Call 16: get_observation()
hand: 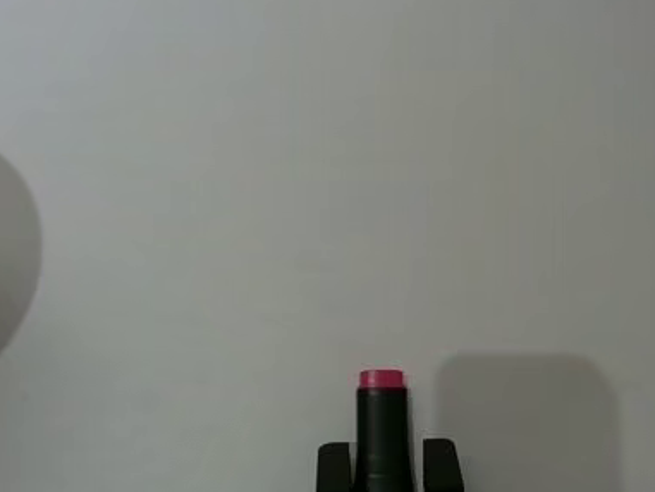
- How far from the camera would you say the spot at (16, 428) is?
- 183 millimetres
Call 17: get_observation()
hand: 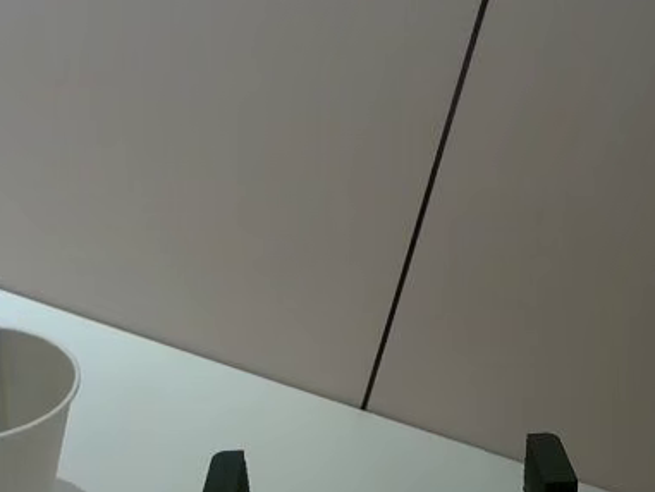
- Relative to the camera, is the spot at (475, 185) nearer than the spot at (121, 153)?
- yes
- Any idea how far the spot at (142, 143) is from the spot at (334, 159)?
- 144 millimetres
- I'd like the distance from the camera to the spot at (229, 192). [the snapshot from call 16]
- 204 millimetres
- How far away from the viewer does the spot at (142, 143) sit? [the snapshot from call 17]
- 495 millimetres
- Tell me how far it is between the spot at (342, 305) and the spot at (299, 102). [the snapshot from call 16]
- 66 millimetres
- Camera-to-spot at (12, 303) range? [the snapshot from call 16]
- 194 millimetres
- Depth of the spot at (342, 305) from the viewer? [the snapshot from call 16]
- 192 millimetres
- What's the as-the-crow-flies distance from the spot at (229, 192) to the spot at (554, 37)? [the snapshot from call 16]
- 117 millimetres
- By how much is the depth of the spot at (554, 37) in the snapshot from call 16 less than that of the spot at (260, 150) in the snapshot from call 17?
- 251 millimetres
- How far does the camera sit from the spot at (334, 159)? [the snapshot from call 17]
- 456 millimetres
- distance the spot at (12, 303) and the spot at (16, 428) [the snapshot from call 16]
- 35 millimetres
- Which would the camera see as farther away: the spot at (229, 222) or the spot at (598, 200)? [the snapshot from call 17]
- the spot at (229, 222)
